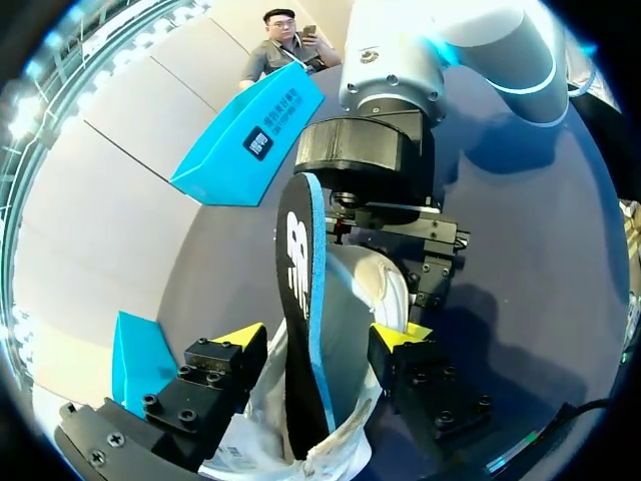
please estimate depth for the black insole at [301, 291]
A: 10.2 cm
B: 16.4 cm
A: 10.2 cm
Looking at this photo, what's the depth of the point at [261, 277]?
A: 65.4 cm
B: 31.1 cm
B: 31.1 cm
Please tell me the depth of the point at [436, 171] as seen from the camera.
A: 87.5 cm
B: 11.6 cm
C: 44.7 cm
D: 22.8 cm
D: 22.8 cm
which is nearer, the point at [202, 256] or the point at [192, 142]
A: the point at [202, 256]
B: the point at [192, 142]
A: the point at [202, 256]
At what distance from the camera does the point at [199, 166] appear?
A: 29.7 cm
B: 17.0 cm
A: 29.7 cm
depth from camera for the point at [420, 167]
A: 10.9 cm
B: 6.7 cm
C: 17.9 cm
A: 10.9 cm
